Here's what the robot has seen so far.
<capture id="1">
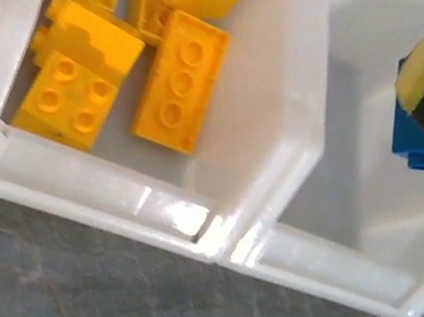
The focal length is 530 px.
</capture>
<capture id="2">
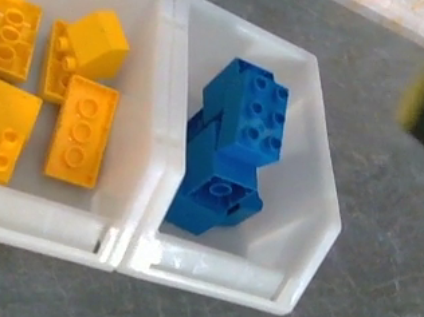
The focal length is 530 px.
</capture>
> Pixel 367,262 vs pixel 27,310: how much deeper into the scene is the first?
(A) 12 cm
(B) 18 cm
B
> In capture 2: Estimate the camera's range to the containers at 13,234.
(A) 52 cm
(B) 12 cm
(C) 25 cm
C
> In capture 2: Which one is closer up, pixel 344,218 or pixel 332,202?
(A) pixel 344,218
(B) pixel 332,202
B
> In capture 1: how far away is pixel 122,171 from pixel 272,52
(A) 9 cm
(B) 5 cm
A
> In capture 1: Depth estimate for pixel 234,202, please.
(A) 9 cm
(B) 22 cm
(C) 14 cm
B
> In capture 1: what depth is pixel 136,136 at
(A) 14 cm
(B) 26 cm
B
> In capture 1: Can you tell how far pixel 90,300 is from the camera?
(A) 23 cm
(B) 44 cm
A
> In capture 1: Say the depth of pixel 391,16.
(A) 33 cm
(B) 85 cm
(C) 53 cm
A
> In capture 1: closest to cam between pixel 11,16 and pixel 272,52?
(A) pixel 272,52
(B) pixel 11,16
B
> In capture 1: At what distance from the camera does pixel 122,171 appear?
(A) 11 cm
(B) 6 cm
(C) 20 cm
C
